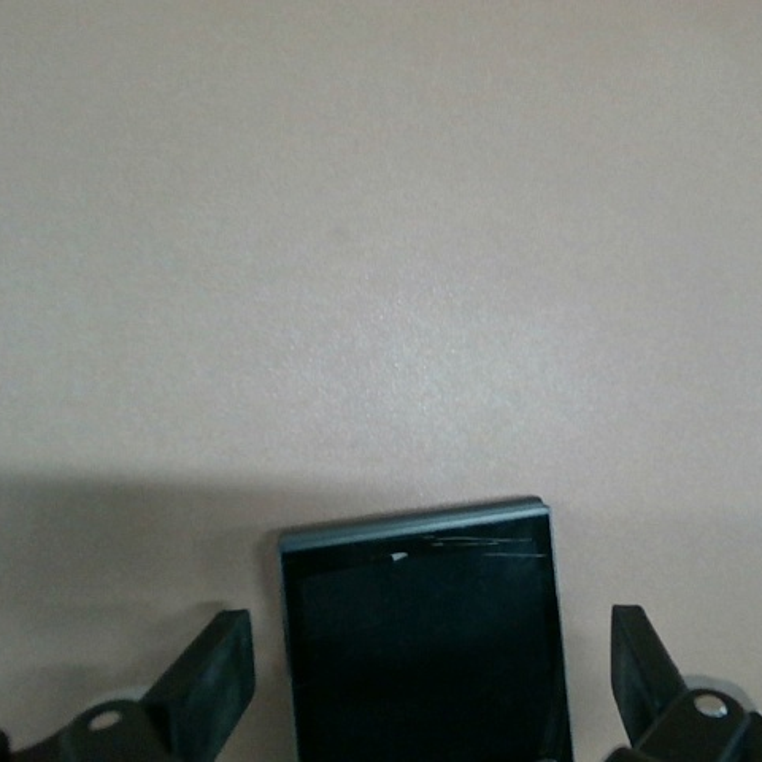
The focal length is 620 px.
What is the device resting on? A plain beige surface
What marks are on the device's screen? Thin pale scratches and a small white mark
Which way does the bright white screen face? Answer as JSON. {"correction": "the screen is black, not bright white", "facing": "up, toward the camera"}
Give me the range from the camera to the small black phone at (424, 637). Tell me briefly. The small black phone at (424, 637) appears at a camera distance of 6.4 inches.
